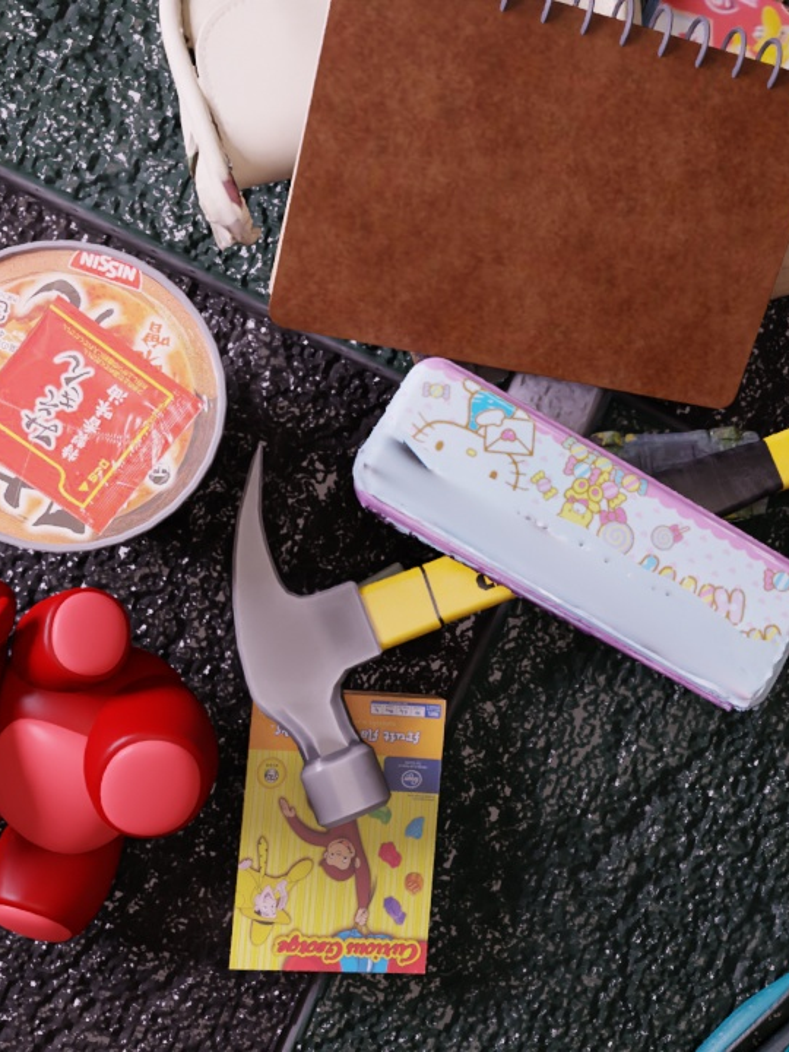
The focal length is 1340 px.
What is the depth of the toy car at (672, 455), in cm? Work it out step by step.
Opposite edges: (593, 441), (759, 435)
Real size ≈ 8.4 cm
Size in the image = √((759 − 593)² + (441 − 435)²) = 166 px
Distance = focal length × real size ÷ size in the image = 1340 × 8.4 ÷ 166 = 67.8 cm
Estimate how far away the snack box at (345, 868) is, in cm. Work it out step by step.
Opposite edges: (347, 691), (347, 972)
Real size ≈ 13.3 cm
Size in the image = 972 − 691 = 281 px
Distance = focal length × real size ÷ size in the image = 1340 × 13.3 ÷ 281 = 63.4 cm
